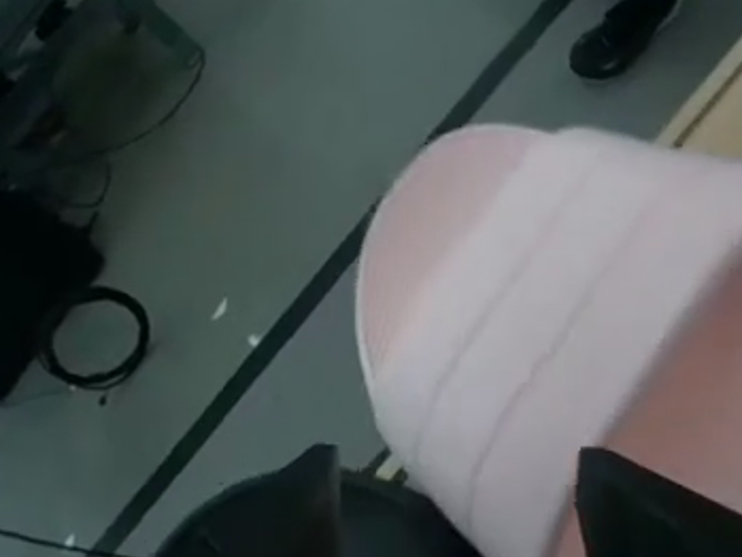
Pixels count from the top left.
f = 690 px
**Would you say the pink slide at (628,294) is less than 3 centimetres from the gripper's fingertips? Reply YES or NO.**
NO.

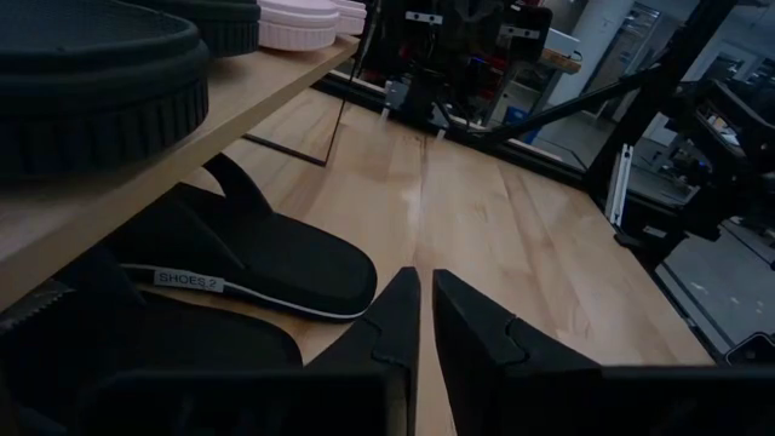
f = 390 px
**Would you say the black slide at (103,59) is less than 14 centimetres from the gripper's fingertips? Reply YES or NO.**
YES.

